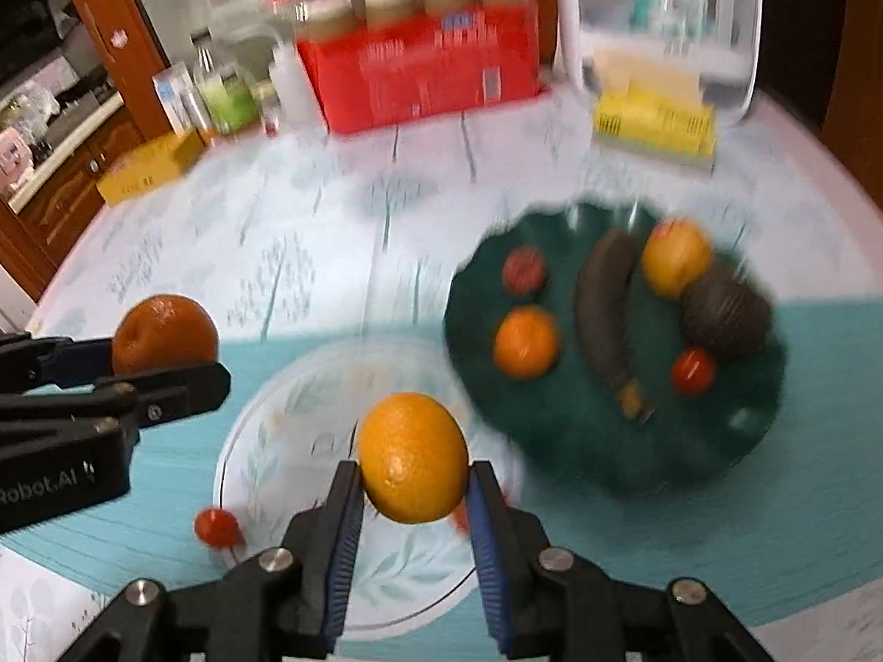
**Taking x as the pixel column, increasing rightward, which object would argmax over x return: the yellow-orange citrus fruit @ (x=414, y=458) or the red fruit @ (x=217, y=528)?**
the yellow-orange citrus fruit

**If the wrist camera were rolled a half turn about its viewing axis before the shot, which side of the yellow-orange citrus fruit @ (x=414, y=458) would the orange @ (x=163, y=334) appear on, right or left?**
right

**Under the convention that brightness falls off with distance from the lens in a depth image, which object shows up more dimly, the orange @ (x=163, y=334) or the red fruit @ (x=217, y=528)?**
the red fruit

**Treating the picture as a map oriented with south at the top, which is further south: the orange @ (x=163, y=334) or the red fruit @ (x=217, y=528)?**
the orange

